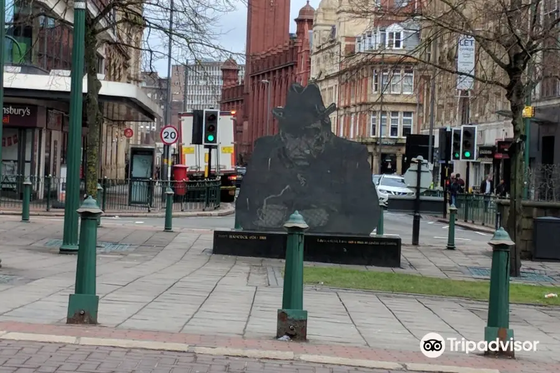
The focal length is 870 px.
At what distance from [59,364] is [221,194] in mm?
34066

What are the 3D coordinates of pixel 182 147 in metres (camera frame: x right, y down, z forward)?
(-4.87, -1.93, 42.97)

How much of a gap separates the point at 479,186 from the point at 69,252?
149 ft

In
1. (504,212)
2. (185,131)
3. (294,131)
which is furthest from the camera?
(185,131)

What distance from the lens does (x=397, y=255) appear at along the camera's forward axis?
16766mm

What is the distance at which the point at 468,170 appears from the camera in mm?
59250

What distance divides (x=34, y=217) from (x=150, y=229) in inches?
198

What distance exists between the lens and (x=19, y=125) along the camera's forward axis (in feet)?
107

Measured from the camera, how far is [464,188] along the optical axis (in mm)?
52562

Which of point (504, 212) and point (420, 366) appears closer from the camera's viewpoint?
point (420, 366)

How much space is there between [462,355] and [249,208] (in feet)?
31.2

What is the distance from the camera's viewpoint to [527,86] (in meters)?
17.1

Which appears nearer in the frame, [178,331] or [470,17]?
[178,331]

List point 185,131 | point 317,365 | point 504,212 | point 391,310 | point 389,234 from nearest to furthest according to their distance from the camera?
point 317,365, point 391,310, point 504,212, point 389,234, point 185,131

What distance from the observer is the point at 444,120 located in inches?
2468

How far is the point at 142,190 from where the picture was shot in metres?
30.2

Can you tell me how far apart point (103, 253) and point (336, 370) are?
10.0m

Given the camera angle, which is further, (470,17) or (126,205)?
(126,205)

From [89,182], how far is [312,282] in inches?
274

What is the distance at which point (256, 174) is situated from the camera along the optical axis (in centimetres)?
1738

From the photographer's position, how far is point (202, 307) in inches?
403

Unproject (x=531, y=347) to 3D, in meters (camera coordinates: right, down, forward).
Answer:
(2.63, 1.69, 9.05)

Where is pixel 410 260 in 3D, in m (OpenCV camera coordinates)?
(2.76, 1.57, 18.31)
